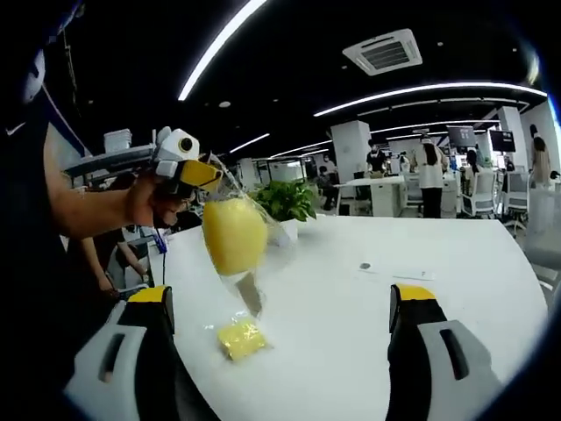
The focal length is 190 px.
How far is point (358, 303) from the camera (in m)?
0.40
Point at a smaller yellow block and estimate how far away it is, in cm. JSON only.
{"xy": [242, 339], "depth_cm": 30.1}
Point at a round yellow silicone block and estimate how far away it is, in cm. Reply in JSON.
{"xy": [234, 228], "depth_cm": 14.9}
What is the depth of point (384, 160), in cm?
382.7
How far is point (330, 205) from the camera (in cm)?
463.3
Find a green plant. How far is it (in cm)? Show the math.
Position in the image: (287, 201)
Opposite edges: (284, 181), (284, 220)
Apparent span = 220 − 181 = 39 px
Real span ≈ 17.8 cm
Depth = focal length × real span ÷ apparent span = 190 × 17.8 ÷ 39 = 86.7 cm
